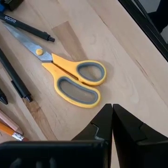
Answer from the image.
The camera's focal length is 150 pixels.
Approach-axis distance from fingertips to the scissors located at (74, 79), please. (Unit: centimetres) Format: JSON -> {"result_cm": 12.1}
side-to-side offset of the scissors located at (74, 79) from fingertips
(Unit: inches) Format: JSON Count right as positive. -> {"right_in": -2.0}
